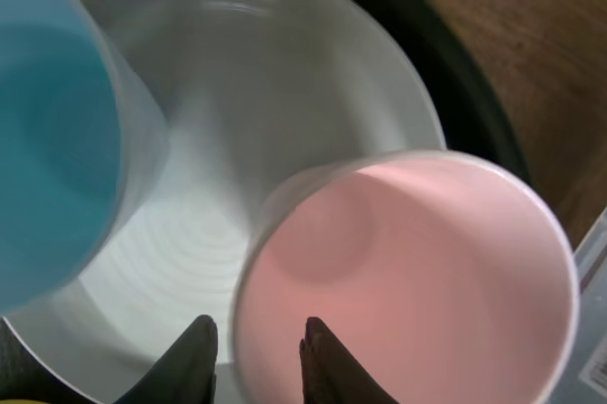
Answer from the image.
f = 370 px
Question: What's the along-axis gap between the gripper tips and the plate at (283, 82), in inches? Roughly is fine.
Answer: 4 in

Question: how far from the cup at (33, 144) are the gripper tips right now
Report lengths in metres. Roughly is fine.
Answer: 0.11 m

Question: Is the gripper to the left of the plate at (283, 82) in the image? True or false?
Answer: true

